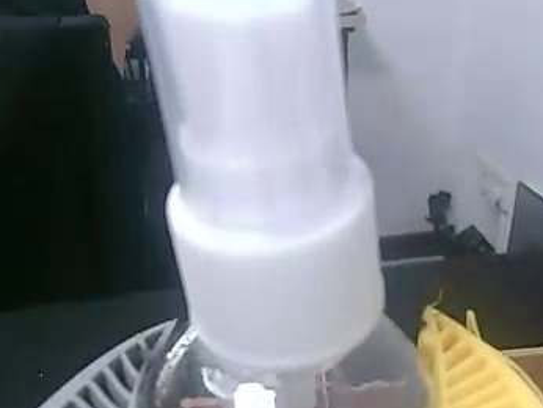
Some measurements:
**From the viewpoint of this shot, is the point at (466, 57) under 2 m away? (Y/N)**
Y

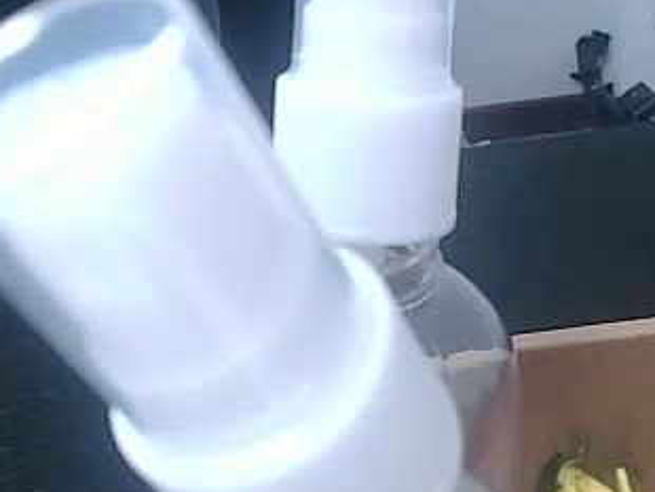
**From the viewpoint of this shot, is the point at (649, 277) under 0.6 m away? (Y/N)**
Y

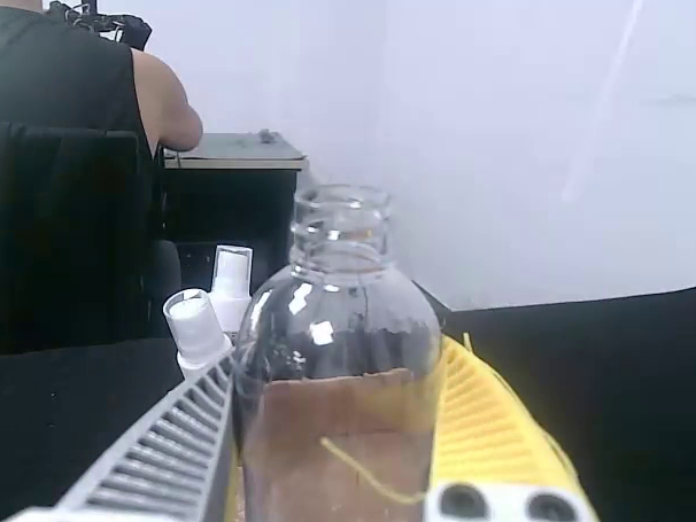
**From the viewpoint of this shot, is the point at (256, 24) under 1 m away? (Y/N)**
N

